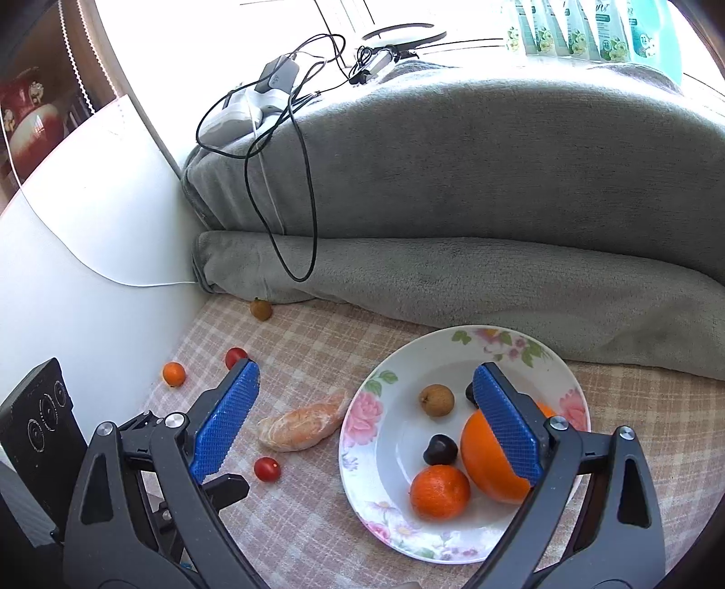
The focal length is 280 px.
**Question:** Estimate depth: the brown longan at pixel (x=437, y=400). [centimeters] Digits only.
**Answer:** 18.5

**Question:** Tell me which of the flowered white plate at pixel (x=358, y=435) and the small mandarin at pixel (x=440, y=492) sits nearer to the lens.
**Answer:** small mandarin

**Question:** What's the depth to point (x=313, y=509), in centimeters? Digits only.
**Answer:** 17.6

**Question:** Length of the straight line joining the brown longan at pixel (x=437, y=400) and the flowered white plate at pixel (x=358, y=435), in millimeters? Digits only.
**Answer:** 64

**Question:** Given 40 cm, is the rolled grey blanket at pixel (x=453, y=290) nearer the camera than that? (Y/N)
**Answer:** Y.

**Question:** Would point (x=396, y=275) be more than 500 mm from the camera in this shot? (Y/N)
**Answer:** N.

